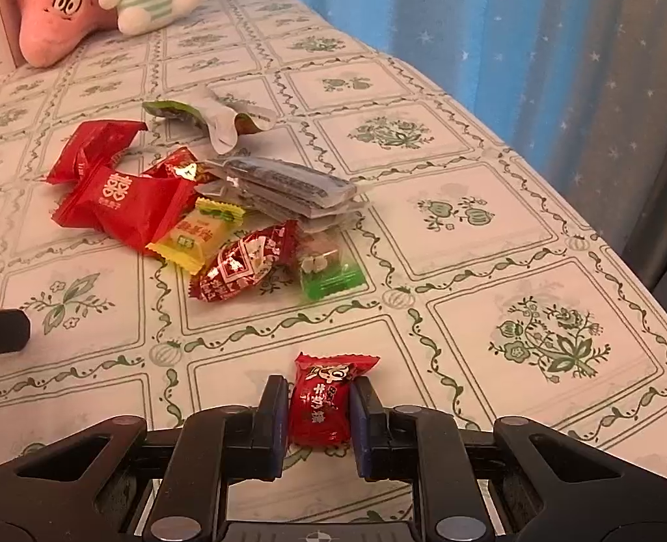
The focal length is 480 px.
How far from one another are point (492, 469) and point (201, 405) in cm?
12.2

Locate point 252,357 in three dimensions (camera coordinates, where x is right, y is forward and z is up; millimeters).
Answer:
(-32, 190, -34)

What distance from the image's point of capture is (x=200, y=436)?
0.269 feet

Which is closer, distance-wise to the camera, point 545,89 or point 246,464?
point 246,464

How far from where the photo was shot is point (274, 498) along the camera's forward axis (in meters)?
0.15

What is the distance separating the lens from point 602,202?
104.2 centimetres

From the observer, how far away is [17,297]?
21.6cm

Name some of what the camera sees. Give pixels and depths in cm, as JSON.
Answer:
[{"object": "dark red patterned wrapper", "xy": [248, 261], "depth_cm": 20.4}, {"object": "yellow sweet", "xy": [199, 232], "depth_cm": 22.8}, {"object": "opened green pouch", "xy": [202, 118], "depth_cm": 29.4}, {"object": "pink plush", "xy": [53, 11], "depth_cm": 45.9}, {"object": "small red candy", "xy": [326, 398], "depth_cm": 13.6}]

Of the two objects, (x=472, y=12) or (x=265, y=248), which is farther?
(x=472, y=12)

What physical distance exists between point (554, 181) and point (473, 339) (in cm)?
105.2

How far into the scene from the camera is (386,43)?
841mm

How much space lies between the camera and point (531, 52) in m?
0.87

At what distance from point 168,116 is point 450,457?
321mm

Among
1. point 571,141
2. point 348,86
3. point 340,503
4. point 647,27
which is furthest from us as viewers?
point 571,141

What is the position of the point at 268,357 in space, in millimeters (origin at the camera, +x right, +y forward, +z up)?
(-26, 191, -34)

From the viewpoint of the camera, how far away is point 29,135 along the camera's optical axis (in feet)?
1.12

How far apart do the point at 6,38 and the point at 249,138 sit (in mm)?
444

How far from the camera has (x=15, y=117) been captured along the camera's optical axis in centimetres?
36.7
